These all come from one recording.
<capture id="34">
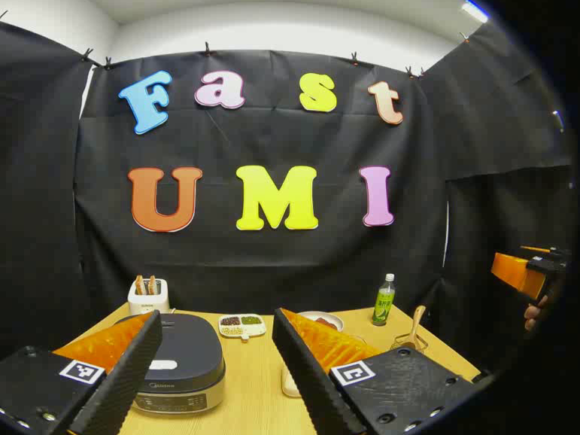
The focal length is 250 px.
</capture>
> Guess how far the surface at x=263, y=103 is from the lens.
About 945mm.
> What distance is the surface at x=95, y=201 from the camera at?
Close to 751mm.
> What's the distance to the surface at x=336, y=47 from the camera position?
Around 1047mm.
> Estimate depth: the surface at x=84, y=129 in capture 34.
That's 713mm.
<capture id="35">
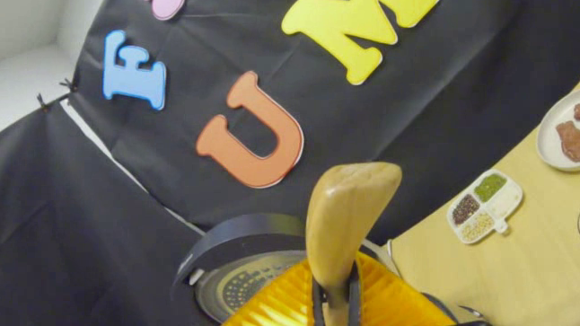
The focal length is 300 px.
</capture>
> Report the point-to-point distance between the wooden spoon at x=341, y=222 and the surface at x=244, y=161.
Approximately 722mm.
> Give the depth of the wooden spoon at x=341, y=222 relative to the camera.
Somewhere near 101mm.
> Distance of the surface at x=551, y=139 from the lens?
391mm, roughly.
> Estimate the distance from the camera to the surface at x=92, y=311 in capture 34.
Close to 753mm.
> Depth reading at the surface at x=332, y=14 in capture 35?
659mm from the camera.
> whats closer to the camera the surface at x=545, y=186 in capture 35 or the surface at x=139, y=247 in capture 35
That would be the surface at x=545, y=186 in capture 35.
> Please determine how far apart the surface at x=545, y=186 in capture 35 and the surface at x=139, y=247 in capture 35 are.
About 1197mm.
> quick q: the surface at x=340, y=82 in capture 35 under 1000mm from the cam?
Yep
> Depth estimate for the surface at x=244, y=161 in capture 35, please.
807mm, roughly.
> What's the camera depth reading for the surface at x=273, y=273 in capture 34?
Looks like 958mm.
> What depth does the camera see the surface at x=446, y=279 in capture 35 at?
Approximately 438mm.
